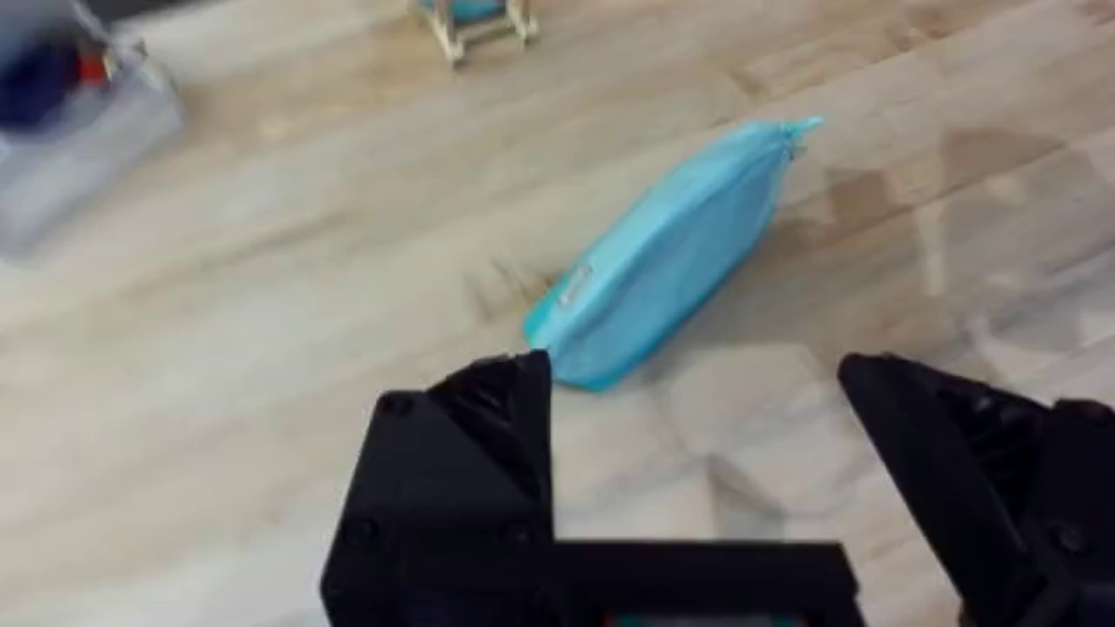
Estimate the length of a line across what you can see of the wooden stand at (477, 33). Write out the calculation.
Physical span ≈ 8.9 cm
Edges: (434, 33), (537, 33)
Span in pixels = 537 − 434 = 103 px
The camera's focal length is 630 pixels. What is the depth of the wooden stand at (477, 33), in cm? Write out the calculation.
Distance from the camera = focal length × physical span / span in pixels = 630 × 8.9 / 103 = 54.4 cm
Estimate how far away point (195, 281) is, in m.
0.48
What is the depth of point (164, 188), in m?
0.51
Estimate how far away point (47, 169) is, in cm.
49.3
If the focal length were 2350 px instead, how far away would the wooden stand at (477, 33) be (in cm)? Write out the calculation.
Distance from the camera = focal length × physical span / span in pixels = 2350 × 8.9 / 103 = 203.1 cm
